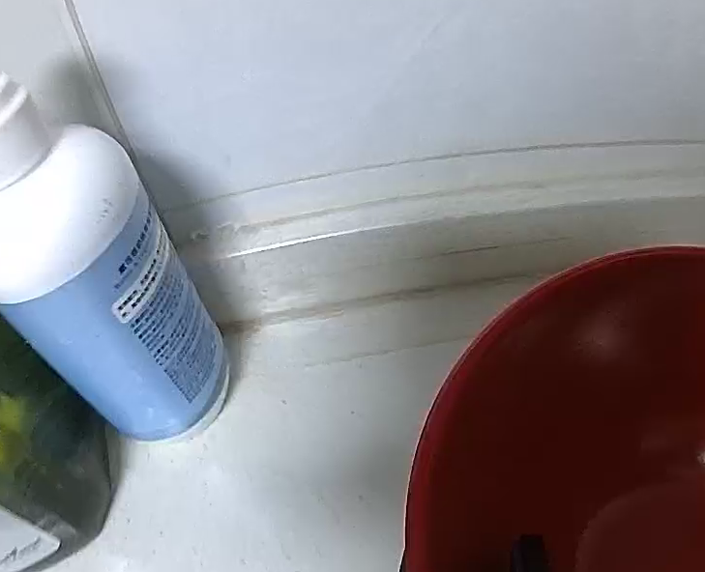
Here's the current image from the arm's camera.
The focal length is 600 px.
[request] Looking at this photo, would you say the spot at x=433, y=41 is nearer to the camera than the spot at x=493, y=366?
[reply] no
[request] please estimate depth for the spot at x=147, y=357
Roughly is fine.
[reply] 190 mm
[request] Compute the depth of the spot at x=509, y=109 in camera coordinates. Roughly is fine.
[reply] 216 mm
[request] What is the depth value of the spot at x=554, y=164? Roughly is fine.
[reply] 234 mm
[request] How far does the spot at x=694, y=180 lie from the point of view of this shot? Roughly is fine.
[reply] 234 mm
